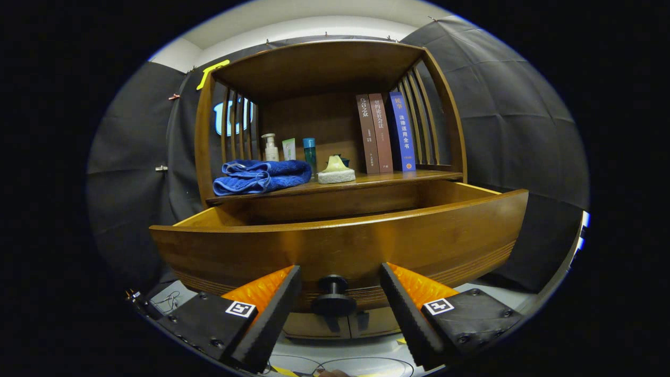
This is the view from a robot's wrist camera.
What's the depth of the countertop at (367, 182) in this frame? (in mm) Looks like 289 millimetres.
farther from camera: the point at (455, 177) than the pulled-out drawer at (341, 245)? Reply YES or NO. YES.
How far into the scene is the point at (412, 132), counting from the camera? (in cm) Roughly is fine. About 46 centimetres.
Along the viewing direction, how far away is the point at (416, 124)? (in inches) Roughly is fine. Approximately 18 inches.
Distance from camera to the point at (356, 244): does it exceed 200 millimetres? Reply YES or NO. NO.
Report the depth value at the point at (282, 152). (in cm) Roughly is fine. It's 62 centimetres away.
